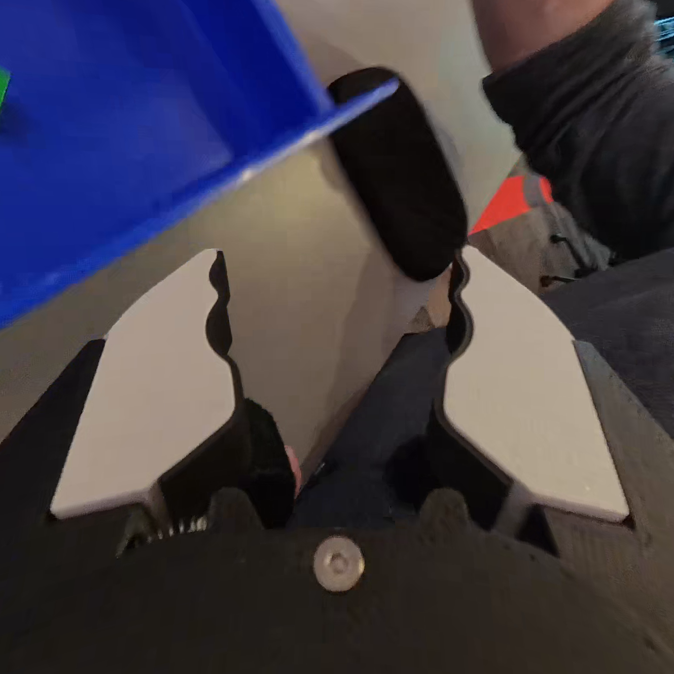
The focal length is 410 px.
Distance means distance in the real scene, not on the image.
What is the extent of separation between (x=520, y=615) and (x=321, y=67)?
344mm

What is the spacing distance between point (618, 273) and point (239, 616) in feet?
0.949

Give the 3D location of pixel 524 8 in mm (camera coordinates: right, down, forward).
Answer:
(125, -220, 242)

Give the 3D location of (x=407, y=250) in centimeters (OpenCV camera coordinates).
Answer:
(5.8, -7.5, 32.8)

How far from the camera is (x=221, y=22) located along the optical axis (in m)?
0.216

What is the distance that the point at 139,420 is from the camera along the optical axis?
0.241 feet

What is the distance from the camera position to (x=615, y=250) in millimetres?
289

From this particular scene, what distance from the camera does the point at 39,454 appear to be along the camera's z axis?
6.8cm

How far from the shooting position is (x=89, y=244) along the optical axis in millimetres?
185

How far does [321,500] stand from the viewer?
249mm

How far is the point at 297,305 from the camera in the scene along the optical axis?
266 mm

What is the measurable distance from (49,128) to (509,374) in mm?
215

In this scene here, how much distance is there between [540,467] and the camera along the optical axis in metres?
0.066

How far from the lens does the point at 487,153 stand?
18.51 inches

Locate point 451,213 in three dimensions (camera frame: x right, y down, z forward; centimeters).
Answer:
(10.8, -12.0, 37.2)

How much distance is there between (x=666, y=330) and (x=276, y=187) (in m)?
0.232
